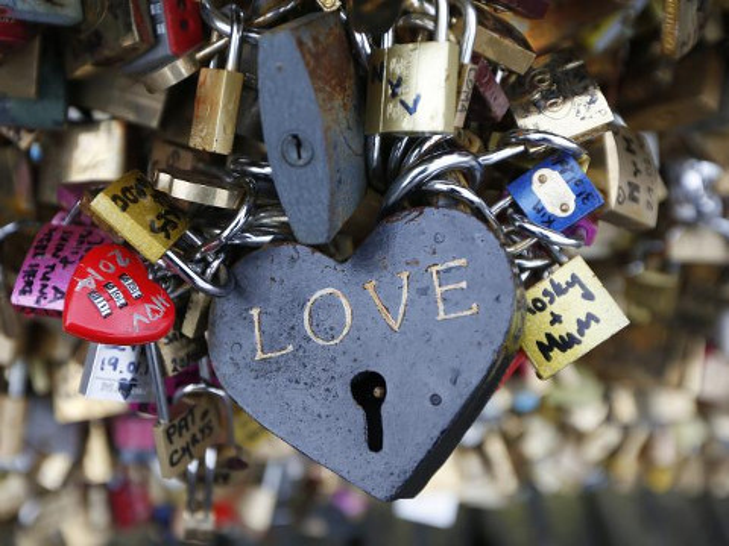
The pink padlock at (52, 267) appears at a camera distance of 52 centimetres.
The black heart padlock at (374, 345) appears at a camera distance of 46 centimetres.
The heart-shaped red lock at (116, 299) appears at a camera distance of 48 centimetres.
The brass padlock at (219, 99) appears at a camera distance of 48 centimetres.
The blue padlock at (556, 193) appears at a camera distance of 49 centimetres.
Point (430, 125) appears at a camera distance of 44 centimetres.
